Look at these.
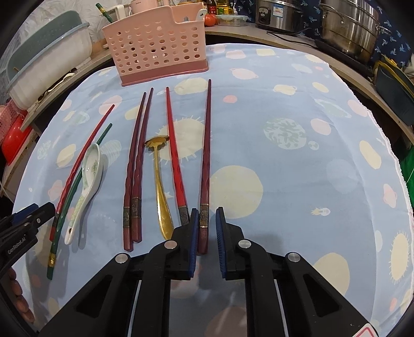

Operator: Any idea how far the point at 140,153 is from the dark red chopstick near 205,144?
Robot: ~2.8 inches.
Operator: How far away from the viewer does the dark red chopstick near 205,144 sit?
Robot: ~6.5 inches.
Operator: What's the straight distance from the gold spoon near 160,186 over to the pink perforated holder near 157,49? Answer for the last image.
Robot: ~9.7 inches.
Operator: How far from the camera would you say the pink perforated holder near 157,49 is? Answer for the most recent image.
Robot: ~8.3 inches.
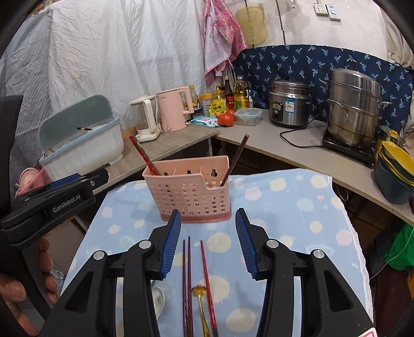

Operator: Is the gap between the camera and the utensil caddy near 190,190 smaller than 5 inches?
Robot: No.
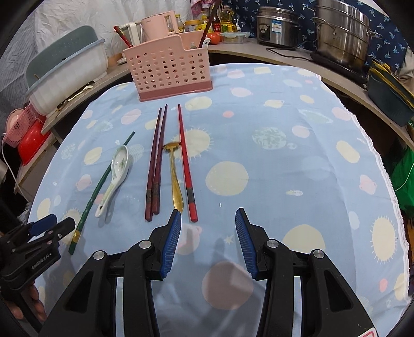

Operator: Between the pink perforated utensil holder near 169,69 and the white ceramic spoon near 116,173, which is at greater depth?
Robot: The pink perforated utensil holder.
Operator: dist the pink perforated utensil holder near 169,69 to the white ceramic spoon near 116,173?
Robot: ~9.6 inches.
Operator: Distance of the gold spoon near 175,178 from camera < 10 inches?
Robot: Yes.
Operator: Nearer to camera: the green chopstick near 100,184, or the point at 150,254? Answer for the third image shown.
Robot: The point at 150,254.
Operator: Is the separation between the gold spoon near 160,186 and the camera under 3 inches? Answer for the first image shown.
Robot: No.
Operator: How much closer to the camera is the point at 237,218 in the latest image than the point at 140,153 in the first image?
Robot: 1.9 inches.
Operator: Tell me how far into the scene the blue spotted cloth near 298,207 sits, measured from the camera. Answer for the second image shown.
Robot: ~14.3 inches.
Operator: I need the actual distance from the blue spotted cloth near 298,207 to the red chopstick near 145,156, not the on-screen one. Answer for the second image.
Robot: ~15.8 inches.
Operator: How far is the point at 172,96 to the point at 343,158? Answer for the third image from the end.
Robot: ~9.6 inches.
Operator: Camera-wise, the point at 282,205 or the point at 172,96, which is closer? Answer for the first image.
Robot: The point at 282,205.
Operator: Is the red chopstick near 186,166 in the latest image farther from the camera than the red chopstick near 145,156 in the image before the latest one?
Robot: No.
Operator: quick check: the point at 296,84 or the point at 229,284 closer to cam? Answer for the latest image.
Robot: The point at 229,284.
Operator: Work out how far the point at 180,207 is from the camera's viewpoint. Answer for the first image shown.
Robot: ~5.1 inches.
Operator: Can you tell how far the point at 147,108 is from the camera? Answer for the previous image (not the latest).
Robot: ~27.0 inches.
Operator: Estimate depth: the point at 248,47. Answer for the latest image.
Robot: ~23.2 inches.
